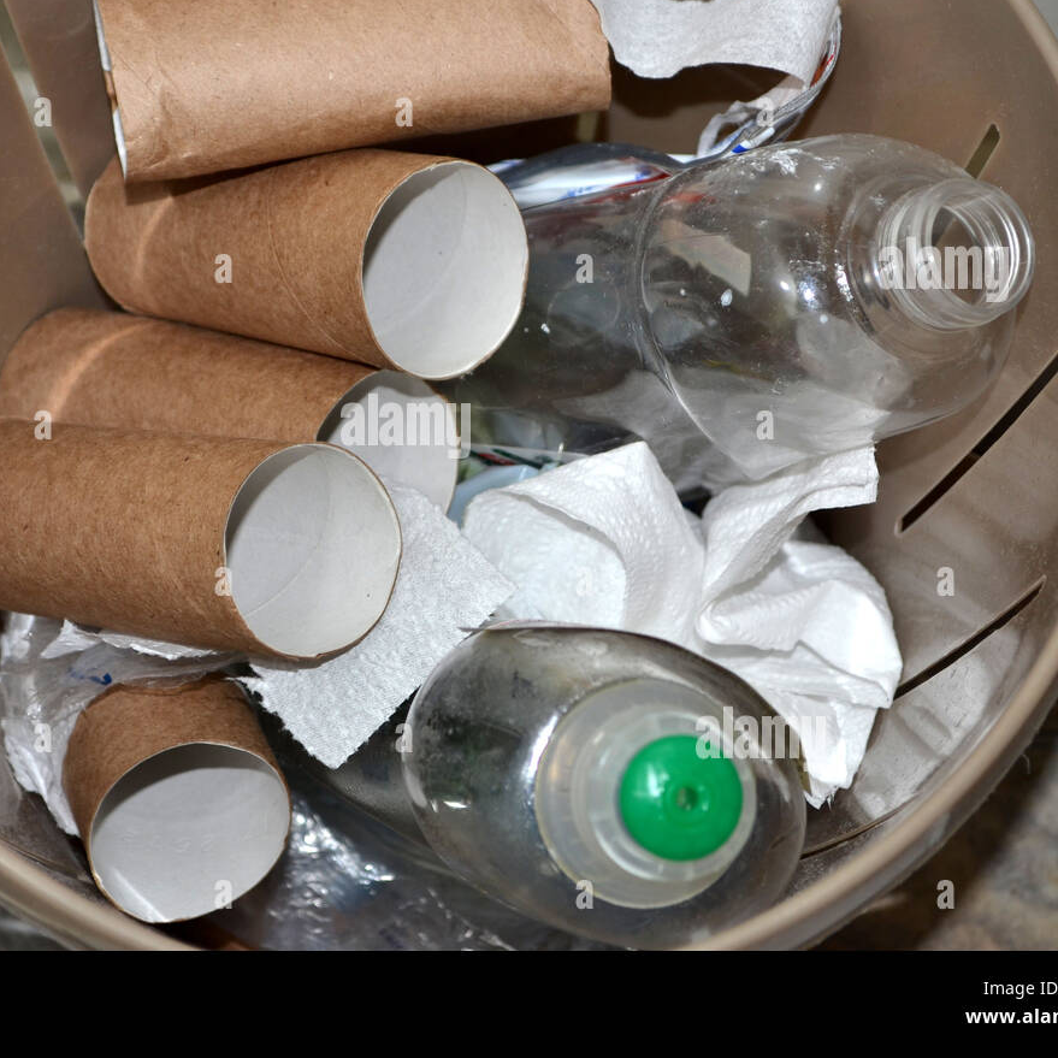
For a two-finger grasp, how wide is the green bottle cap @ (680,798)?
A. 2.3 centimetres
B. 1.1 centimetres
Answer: A.
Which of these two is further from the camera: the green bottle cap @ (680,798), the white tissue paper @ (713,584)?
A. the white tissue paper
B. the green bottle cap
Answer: A.
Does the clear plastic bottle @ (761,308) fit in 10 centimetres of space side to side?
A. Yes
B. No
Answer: A.
